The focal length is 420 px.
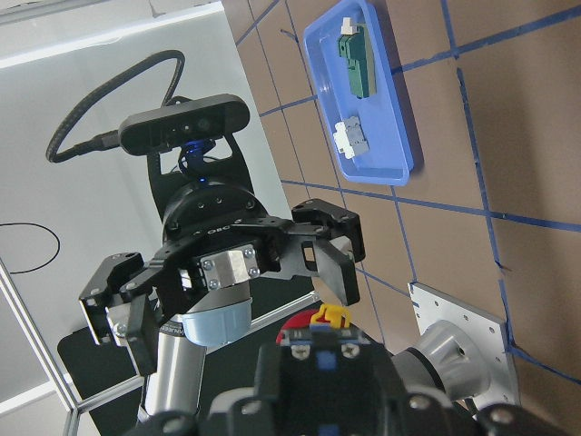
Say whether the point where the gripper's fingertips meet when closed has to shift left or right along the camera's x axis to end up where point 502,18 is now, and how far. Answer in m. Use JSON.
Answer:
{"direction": "right", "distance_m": 0.233}

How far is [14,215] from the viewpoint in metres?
2.034

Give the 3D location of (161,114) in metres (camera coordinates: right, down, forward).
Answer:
(-0.084, -0.066, 0.272)

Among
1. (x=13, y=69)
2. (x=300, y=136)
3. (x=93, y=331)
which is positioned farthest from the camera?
(x=13, y=69)

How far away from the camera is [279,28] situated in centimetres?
104.7

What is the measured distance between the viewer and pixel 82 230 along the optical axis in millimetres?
2140

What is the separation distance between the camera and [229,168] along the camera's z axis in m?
0.322

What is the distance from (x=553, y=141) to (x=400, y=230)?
16.33 inches

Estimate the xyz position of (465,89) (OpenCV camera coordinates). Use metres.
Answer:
(0.238, -0.177, 0.581)

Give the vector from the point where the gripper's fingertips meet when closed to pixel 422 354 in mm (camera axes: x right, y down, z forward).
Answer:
(233, 199, 632)

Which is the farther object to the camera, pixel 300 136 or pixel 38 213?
pixel 38 213

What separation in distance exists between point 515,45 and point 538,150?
12.7 centimetres

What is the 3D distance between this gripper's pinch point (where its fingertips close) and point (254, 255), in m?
0.094

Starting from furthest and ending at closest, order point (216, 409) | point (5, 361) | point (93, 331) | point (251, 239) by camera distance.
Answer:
point (5, 361) → point (251, 239) → point (93, 331) → point (216, 409)

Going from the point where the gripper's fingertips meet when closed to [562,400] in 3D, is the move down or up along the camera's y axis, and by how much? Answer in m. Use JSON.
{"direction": "down", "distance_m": 0.218}

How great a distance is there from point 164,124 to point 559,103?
1.411 ft

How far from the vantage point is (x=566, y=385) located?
615 mm

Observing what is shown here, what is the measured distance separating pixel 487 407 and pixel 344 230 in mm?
142

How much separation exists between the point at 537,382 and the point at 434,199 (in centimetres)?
33.6

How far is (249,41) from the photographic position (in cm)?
127.3

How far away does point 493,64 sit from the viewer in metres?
0.524

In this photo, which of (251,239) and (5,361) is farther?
(5,361)

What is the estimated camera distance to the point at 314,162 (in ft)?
3.807

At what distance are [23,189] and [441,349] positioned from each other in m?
2.041

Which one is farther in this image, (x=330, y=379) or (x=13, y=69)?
(x=13, y=69)

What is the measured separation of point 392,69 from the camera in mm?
707

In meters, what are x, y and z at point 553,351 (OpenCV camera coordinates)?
(0.382, 0.196, 0.615)
